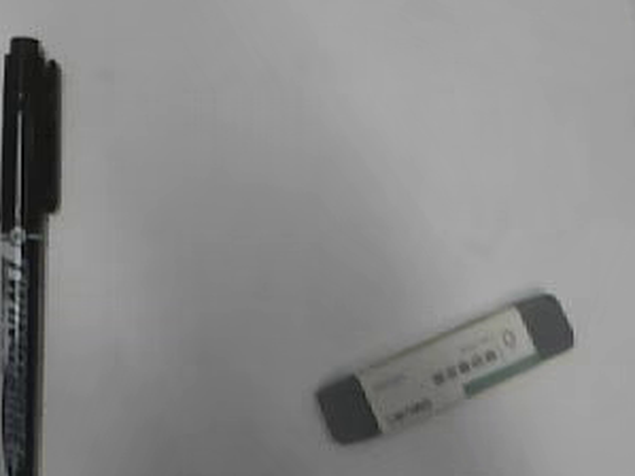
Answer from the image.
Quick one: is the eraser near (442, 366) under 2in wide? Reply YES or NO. YES
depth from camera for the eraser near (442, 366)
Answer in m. approximately 0.264m
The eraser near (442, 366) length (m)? approximately 0.067m
